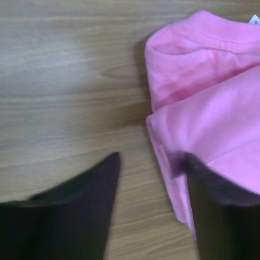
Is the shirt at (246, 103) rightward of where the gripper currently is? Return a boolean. true
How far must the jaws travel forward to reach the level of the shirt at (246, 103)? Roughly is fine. About 4 cm along the axis.
